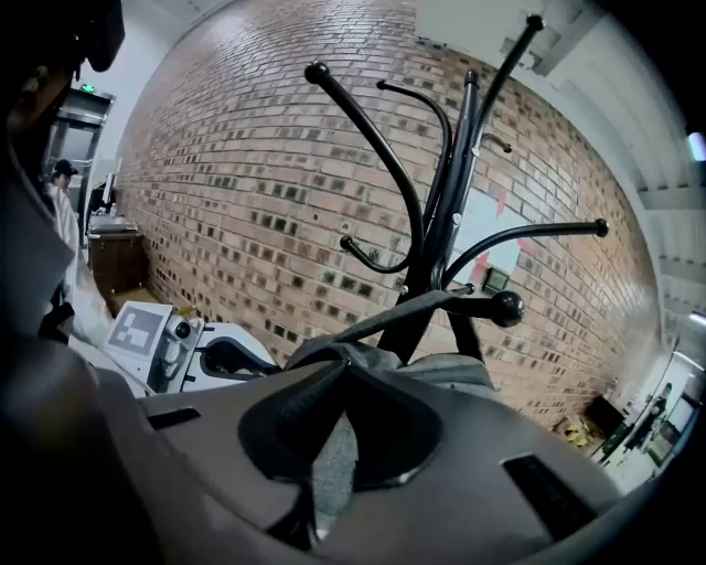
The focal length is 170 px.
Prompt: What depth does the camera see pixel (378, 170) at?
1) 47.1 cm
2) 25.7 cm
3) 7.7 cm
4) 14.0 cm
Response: 1

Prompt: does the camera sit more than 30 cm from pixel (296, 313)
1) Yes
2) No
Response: 1

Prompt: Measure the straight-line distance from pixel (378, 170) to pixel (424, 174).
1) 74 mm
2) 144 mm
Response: 2

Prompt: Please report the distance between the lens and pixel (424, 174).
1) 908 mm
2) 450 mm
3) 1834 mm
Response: 2

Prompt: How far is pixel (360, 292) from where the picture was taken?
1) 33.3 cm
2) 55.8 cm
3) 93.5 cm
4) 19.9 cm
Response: 2

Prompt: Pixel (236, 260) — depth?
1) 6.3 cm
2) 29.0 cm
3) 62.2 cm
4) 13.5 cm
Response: 3

